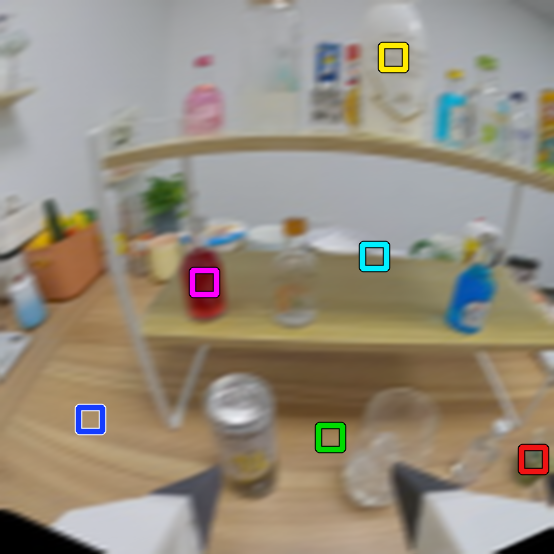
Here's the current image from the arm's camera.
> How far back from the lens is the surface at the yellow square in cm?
Roughly 17.6 centimetres
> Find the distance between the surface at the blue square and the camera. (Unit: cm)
Roughly 37.1 centimetres
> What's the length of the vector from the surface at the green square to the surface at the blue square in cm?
Roughly 33.5 centimetres
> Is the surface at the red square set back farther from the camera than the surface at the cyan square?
No
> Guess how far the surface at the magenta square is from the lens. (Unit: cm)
Roughly 28.6 centimetres
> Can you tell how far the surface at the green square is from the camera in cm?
Roughly 35.3 centimetres
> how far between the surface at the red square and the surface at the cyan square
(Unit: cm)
Roughly 34.7 centimetres
